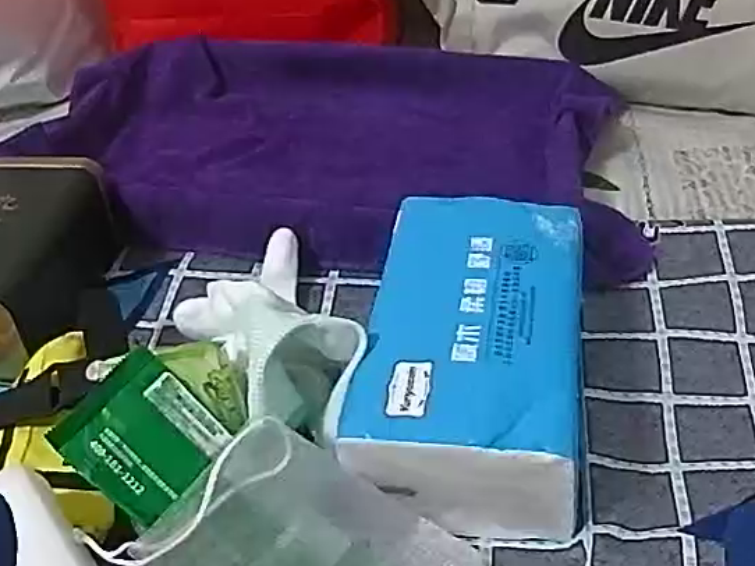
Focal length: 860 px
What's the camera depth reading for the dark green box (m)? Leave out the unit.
0.386

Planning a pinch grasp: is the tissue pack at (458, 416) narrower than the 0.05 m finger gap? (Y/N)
N

